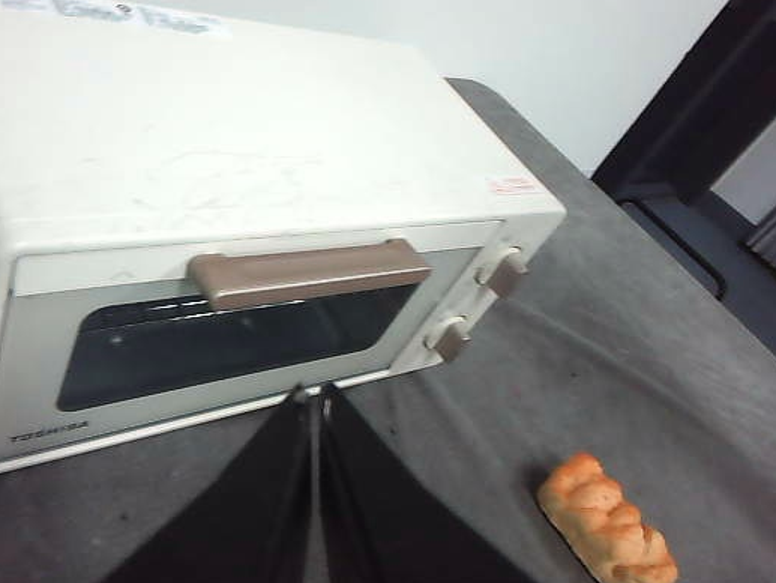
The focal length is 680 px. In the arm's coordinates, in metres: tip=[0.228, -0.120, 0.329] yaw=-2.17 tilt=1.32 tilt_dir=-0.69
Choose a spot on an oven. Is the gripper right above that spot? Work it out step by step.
Oven: at (198, 197)
Spot straight below the gripper: below the picture
Offset right in the picture ≈ -0.028 m
Offset up in the picture ≈ 0.187 m
Picture right, in the arm's axes = (cos(yaw), sin(yaw)) = (cos(-2.17), sin(-2.17)) = (-0.564, -0.826)
Picture up, in the arm's axes = (-sin(yaw), cos(yaw)) = (0.826, -0.564)
Move = offset right × picture right + offset up × picture up = -0.028 × (-0.564, -0.826) + 0.187 × (0.826, -0.564) = (0.170, -0.082) m
Goal = tip + move = (0.228, -0.120) + (0.170, -0.082) = (0.398, -0.202) m
Distance to move = √(0.170² + (-0.082)²) = 0.189 m
Lined up (within 0.02 m)? 0.189 ≥ 0.02, so no
